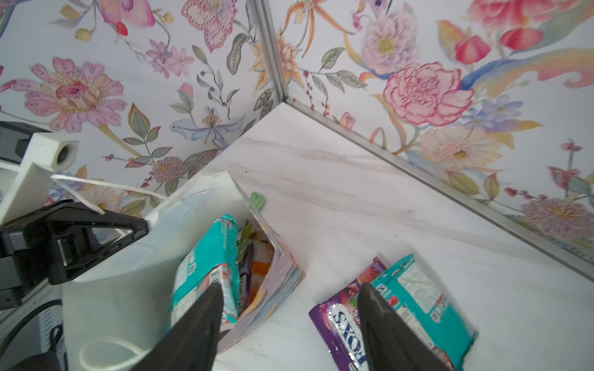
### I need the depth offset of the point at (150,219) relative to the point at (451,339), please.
roughly -6.5 centimetres

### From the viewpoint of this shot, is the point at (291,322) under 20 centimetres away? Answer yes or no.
no

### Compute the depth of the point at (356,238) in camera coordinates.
roughly 44.8 centimetres

